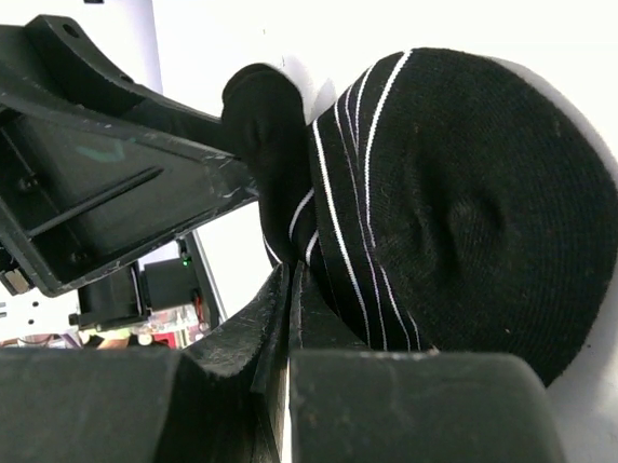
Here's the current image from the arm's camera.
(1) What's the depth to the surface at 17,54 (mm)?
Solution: 168 mm
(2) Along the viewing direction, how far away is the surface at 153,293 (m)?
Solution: 0.520 m
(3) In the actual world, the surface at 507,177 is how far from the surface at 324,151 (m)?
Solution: 0.064 m
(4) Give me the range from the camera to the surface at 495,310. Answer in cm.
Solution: 8.2 cm
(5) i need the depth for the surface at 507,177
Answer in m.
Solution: 0.076 m
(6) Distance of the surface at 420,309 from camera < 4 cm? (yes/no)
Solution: no
